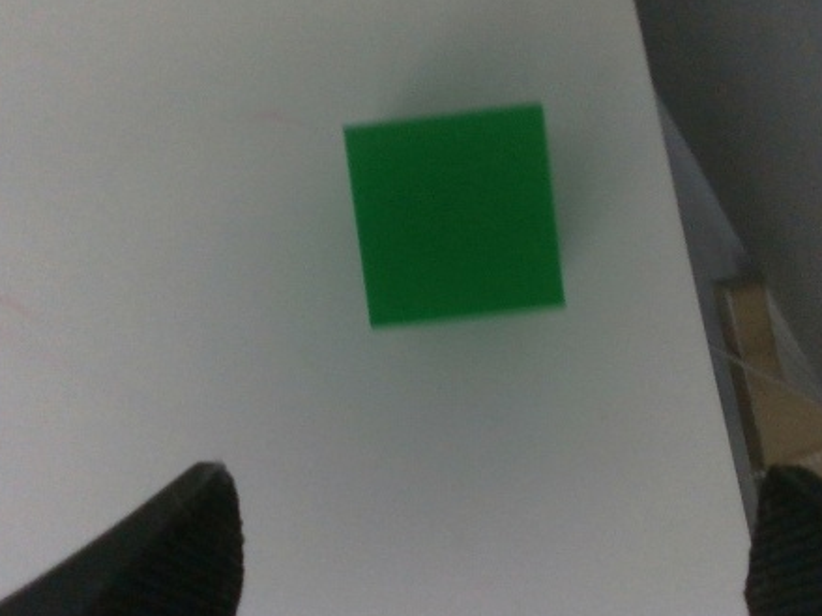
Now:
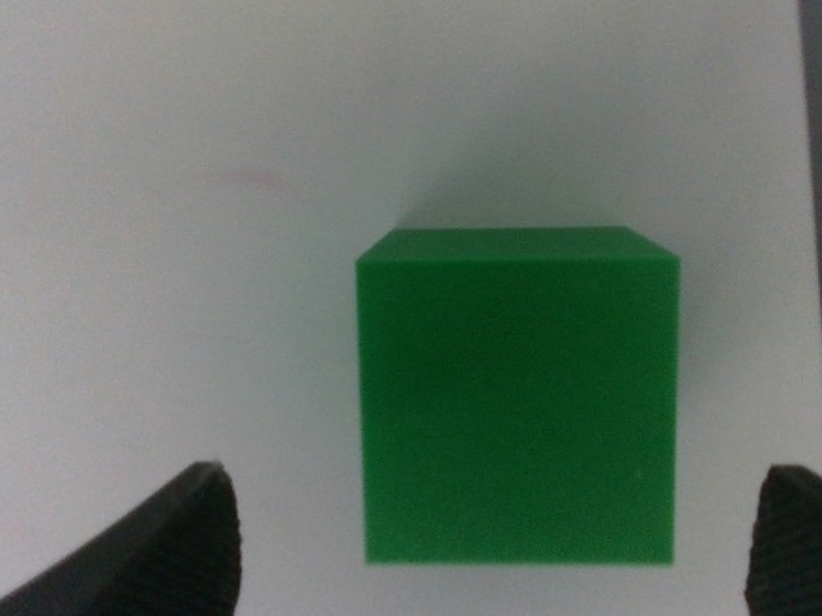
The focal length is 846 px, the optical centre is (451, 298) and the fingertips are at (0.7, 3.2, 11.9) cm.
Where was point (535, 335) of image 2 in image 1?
[464, 171]
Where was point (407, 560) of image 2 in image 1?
[399, 321]
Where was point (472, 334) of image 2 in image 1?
[425, 174]
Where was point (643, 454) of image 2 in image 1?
[537, 236]
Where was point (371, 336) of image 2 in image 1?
[363, 182]
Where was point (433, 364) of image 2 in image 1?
[402, 194]
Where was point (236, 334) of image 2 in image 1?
[270, 231]
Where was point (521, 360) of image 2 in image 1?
[456, 187]
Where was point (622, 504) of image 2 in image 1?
[528, 269]
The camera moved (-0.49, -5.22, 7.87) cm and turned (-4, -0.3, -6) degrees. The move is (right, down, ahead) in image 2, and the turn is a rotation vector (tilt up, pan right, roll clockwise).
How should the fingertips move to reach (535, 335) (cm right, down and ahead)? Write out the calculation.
Same point in image 1: (464, 171)
Lens distortion: small
Corrected for the turn = (464, 171) rotated by (4, 0.3, 6) degrees = (485, 112)
Parallax in y = 112 − 335 = -223 px
Pixels from centre = 112 − 298 = -186 px
Depth = (focal length × move down − pixels from centre × move ahead) / parallax = (846 × (-5.22) − (-186) × 7.87) / (-223) = (-4416.12 − (-1463.82)) / (-223) = -2952.3 / (-223) = 13.2 cm
Right of the camera = (x − centre x) × depth / focal length = (535 − 451) × 13.2 / 846 = 1.3 cm
Down from the camera = (y − centre y) × depth / focal length = (335 − 298) × 13.2 / 846 = 0.6 cm
Offset = (right, down, depth) − fingertips = (1.3, 0.6, 13.2) − (0.7, 3.2, 11.9) = (0.6, -2.6, 1.3) cm
Between the fingers? no
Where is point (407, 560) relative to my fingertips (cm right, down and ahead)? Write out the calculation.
Same point in image 1: (399, 321)
Lens distortion: small
Corrected for the turn = (399, 321) rotated by (4, 0.3, 6) degrees = (404, 257)
Parallax in y = 257 − 560 = -303 px
Pixels from centre = 257 − 298 = -41 px
Depth = (focal length × move down − pixels from centre × move ahead) / parallax = (846 × (-5.22) − (-41) × 7.87) / (-303) = (-4416.12 − (-322.67)) / (-303) = -4093.45 / (-303) = 13.5 cm
Right of the camera = (x − centre x) × depth / focal length = (407 − 451) × 13.5 / 846 = -0.7 cm
Down from the camera = (y − centre y) × depth / focal length = (560 − 298) × 13.5 / 846 = 4.2 cm
Offset = (right, down, depth) − fingertips = (-0.7, 4.2, 13.5) − (0.7, 3.2, 11.9) = (-1.4, 1.0, 1.6) cm
Between the fingers? maybe
